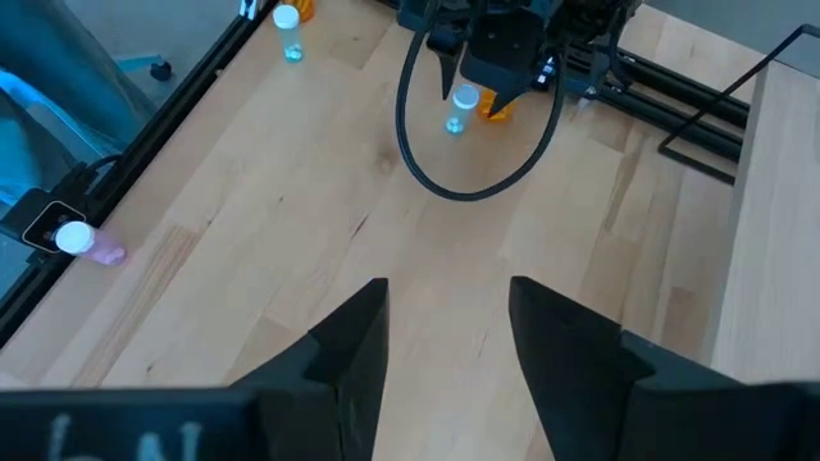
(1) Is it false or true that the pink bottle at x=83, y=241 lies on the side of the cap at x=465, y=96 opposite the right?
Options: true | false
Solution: true
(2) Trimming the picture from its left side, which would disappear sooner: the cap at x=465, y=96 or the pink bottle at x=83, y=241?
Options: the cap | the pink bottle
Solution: the pink bottle
